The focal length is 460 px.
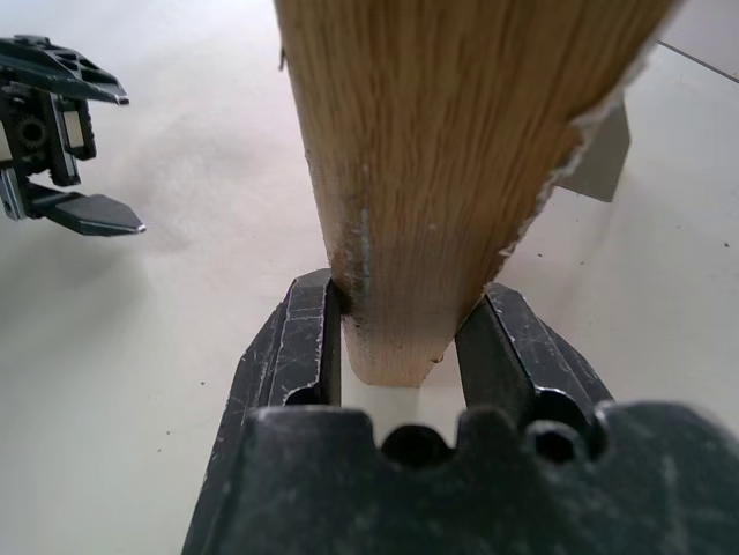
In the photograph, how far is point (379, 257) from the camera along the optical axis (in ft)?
0.222

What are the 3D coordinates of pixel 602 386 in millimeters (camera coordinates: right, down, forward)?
(35, 16, 66)

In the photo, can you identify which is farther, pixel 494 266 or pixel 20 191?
pixel 20 191

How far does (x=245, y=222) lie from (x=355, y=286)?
0.544 ft

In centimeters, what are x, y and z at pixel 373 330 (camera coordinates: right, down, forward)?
(0.2, 1.1, 9.9)

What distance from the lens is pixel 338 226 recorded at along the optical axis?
0.213ft

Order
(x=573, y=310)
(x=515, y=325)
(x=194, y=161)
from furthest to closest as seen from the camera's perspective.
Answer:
(x=194, y=161)
(x=573, y=310)
(x=515, y=325)

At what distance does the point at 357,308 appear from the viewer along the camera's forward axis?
88 mm

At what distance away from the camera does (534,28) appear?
0.139 feet

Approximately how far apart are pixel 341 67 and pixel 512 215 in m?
0.028

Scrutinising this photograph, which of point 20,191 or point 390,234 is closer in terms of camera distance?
point 390,234

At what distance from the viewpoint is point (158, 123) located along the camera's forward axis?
283 mm

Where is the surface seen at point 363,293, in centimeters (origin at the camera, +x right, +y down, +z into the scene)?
(0.0, 0.3, 8.0)

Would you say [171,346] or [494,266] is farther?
[171,346]

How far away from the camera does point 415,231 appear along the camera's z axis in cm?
6.2

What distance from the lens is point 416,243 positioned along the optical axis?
6.4cm

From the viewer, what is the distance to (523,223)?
0.199 feet

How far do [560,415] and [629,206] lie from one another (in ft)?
0.460

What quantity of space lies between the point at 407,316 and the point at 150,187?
0.225 meters

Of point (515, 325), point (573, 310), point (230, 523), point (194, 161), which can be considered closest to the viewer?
point (230, 523)

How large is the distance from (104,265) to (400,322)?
212mm

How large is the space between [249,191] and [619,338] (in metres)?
0.182

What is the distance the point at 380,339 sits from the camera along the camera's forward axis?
0.346 ft
